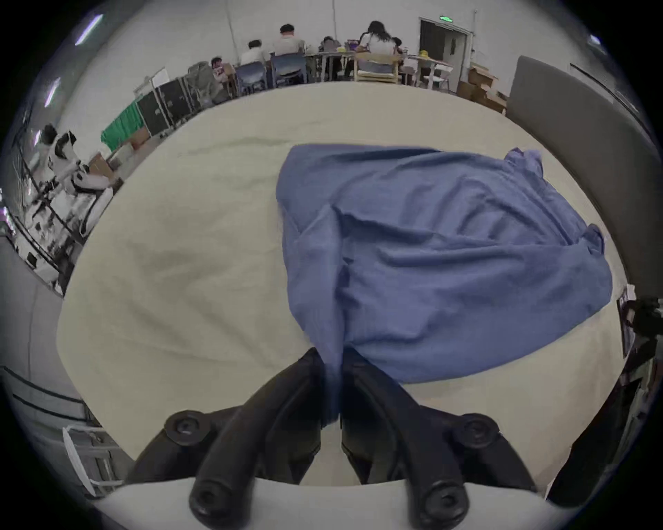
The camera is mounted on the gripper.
is the spot at pixel (486,301) closer than 0.4 m to the camera
Yes or no?
yes
Along the camera's depth axis, how much farther is the spot at pixel (453,155) than the spot at pixel (254,249)?
0.055 m
If I'm looking through this camera, how far away is the spot at pixel (329,96)?
0.553 m
If you measured from the camera, would the spot at pixel (249,119) or the spot at pixel (378,222) be closer?
the spot at pixel (378,222)
What's the depth to the spot at pixel (327,267)?
0.175 m
